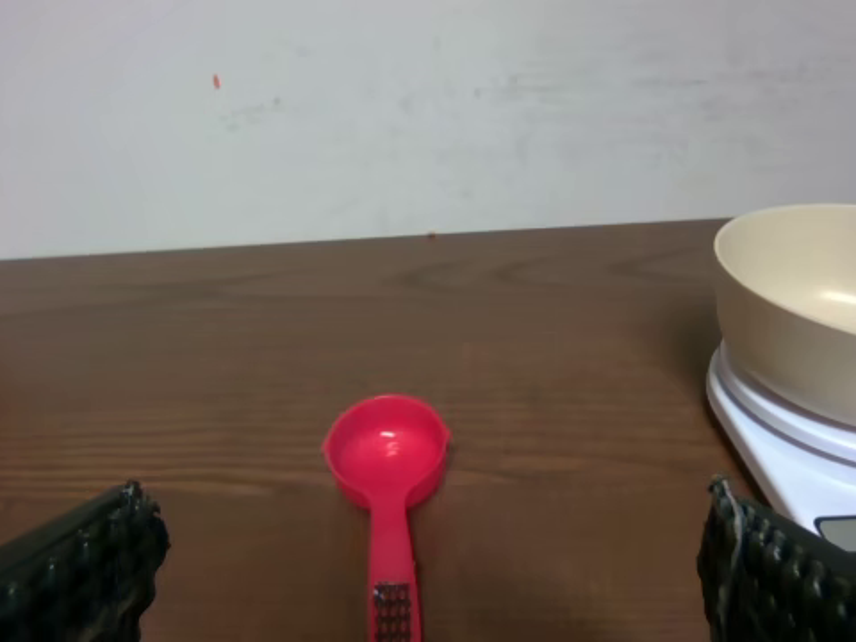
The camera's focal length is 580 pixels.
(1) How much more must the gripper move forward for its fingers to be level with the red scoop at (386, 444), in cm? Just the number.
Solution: 19.7
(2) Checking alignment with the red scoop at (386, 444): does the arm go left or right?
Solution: left
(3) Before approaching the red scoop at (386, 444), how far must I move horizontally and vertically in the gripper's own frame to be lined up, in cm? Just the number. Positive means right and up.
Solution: (-2.8, -13.8)
